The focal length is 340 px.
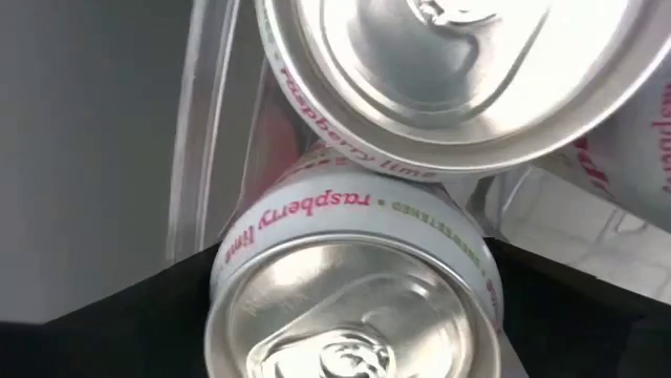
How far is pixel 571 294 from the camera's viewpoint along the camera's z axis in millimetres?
72

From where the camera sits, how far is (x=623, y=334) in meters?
0.06

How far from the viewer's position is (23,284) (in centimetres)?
22.6

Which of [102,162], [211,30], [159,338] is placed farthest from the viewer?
[102,162]

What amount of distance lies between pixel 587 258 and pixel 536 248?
27 millimetres

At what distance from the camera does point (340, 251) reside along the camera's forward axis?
72 millimetres

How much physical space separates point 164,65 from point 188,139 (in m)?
0.04

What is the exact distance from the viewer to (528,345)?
0.288 ft

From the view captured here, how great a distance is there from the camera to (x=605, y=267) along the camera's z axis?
0.18m

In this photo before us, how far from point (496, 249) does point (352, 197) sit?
0.05 metres

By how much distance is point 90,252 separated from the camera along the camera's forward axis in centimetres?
21.2

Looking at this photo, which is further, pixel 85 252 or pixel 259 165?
pixel 85 252

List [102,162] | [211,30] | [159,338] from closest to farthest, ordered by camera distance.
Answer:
[159,338] < [211,30] < [102,162]

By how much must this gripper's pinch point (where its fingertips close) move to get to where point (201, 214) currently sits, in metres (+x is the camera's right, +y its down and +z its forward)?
(-0.089, -0.006, 0.087)

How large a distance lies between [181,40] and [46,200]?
132 millimetres

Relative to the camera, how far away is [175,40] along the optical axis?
0.17 m

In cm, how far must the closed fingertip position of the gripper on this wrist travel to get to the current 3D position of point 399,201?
3.6

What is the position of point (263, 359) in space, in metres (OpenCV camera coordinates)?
(-0.017, 0.039, 0.078)

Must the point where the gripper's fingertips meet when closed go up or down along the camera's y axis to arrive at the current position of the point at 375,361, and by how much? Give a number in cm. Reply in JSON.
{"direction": "down", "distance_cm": 1.9}

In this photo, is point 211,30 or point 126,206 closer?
point 211,30

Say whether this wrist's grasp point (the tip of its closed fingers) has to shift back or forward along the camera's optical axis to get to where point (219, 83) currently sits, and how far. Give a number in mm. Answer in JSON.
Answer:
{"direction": "forward", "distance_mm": 63}

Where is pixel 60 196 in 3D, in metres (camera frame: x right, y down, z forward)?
(-0.167, 0.003, 0.201)

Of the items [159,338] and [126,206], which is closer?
[159,338]

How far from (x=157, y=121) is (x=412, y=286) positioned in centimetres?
16.6

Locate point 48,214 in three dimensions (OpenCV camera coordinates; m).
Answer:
(-0.178, 0.014, 0.206)

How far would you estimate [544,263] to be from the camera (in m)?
0.08
